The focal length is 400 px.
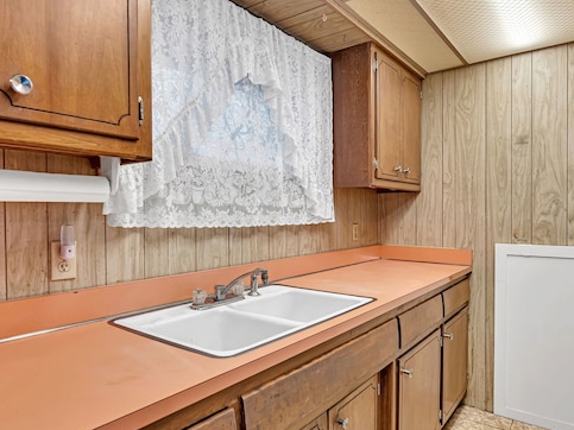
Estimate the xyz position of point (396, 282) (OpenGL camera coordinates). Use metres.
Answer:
(0.54, -0.33, -1.97)

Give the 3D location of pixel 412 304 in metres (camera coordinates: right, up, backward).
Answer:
(0.56, -0.40, -1.78)

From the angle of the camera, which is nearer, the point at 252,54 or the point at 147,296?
the point at 147,296

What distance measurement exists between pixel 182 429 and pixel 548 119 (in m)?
2.50

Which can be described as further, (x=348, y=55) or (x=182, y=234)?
(x=348, y=55)

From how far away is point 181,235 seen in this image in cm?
157

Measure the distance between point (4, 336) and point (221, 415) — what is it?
2.17 feet

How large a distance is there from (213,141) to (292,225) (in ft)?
2.24

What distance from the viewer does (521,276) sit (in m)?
2.37

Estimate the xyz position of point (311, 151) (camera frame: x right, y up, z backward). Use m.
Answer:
(0.13, 0.34, -2.11)

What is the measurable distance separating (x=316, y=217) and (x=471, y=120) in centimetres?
127

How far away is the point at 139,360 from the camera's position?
96 cm

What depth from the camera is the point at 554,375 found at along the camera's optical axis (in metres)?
2.26

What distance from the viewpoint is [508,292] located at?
241cm

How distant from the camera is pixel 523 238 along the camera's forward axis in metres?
2.38

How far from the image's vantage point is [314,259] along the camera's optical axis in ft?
7.36

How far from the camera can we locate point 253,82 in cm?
177

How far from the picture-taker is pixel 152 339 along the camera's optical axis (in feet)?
3.67

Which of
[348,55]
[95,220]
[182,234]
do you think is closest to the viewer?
[95,220]

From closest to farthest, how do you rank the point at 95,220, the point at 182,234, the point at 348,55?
the point at 95,220 < the point at 182,234 < the point at 348,55

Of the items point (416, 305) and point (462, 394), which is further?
point (462, 394)

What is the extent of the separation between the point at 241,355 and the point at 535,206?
2.13 meters

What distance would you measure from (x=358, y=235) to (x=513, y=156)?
3.51 feet
